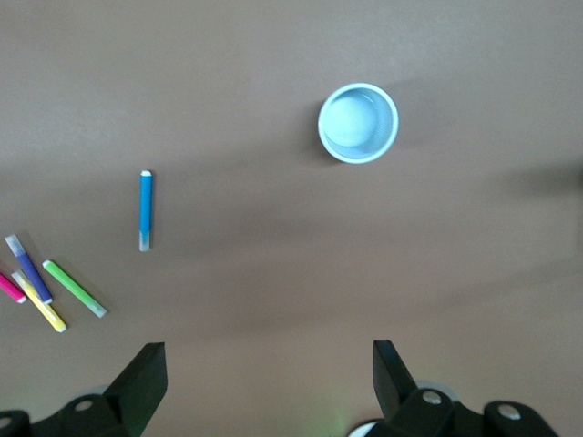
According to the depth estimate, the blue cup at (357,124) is 48.7 cm from the camera.
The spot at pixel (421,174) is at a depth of 51.1 cm.
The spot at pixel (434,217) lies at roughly 53.0 cm from the camera.
